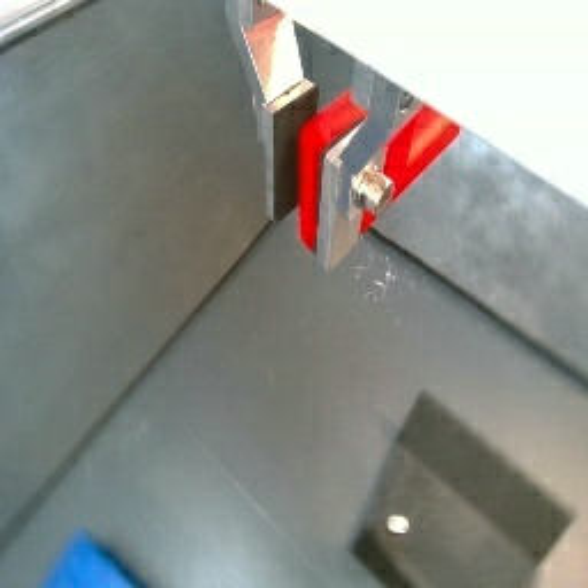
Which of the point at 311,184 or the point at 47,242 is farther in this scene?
the point at 47,242

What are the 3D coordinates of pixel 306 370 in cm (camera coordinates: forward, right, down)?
(33.8, 1.8, 5.2)

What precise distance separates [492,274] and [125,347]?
0.356 meters

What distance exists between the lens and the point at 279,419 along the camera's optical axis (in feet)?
1.040

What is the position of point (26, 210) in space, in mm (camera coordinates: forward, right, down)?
(270, -197, -49)

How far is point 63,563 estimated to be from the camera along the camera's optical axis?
0.728 feet

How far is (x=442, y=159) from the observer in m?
0.374

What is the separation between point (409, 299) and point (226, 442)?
0.701ft

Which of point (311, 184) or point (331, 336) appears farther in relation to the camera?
point (331, 336)

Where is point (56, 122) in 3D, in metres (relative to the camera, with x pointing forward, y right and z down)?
(0.280, -0.182, -0.103)

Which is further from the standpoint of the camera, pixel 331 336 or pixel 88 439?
pixel 331 336

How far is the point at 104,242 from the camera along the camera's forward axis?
0.303 m

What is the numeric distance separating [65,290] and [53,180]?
0.215 feet

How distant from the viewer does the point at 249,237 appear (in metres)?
0.392

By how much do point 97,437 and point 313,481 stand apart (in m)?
0.186

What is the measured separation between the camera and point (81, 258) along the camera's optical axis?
0.960ft

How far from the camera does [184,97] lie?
0.342 m

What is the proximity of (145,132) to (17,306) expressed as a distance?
0.490 feet

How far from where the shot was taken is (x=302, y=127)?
0.447 feet

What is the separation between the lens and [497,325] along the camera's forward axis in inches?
14.39

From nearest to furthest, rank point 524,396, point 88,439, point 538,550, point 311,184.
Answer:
point 311,184
point 538,550
point 88,439
point 524,396

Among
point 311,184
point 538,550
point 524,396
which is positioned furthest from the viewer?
point 524,396

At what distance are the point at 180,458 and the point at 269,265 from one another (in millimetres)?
172
